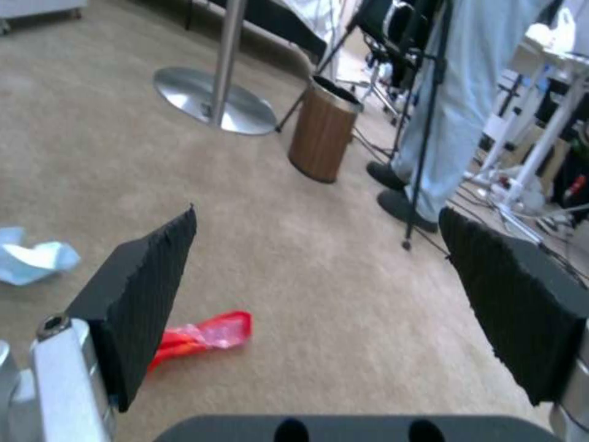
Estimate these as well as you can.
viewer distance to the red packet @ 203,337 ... 46.6 cm
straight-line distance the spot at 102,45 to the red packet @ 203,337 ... 122.2 cm
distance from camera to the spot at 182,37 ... 178.9 cm
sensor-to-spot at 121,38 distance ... 136.5 cm
